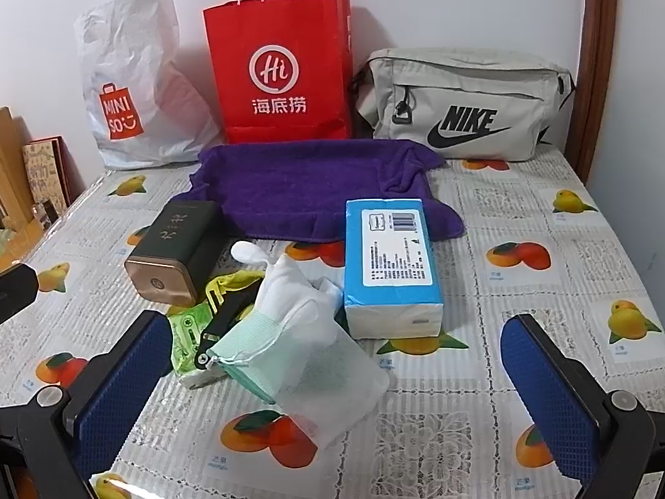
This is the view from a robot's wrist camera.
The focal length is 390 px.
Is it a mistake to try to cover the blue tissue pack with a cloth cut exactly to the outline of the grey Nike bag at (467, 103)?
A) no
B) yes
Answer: A
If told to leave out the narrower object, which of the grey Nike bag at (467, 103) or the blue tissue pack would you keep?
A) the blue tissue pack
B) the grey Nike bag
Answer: B
